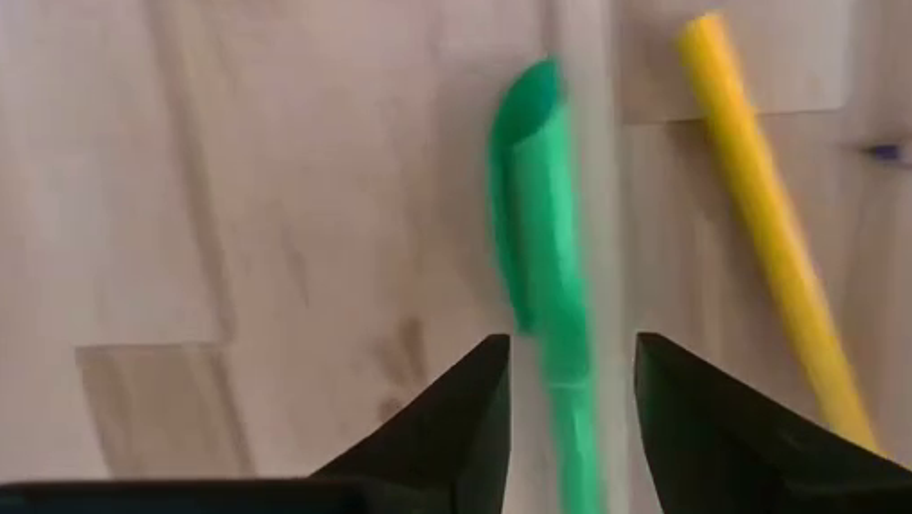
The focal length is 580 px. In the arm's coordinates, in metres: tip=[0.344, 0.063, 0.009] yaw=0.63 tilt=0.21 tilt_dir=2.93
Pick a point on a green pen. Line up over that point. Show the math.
Green pen: at (546, 241)
Going straight down, the gripper lands at: (583, 336)
Error right in the image ≈ -0.008 m
Error up in the image ≈ 0.019 m
Image right, in the arm's axes = (cos(yaw), sin(yaw)) = (cos(0.63), sin(0.63)) = (0.808, 0.589)
Image up, in the arm's axes = (-sin(yaw), cos(yaw)) = (-0.589, 0.808)
Move = error right × image right + error up × image up = -0.008 × (0.808, 0.589) + 0.019 × (-0.589, 0.808) = (-0.018, 0.011) m
New position = tip + move = (0.344, 0.063) + (-0.018, 0.011) = (0.326, 0.074) m
Length of the move = √((-0.018)² + 0.011²) = 0.021 m
Lined up before the move (within 0.02 m)? 0.021 ≥ 0.02, so no
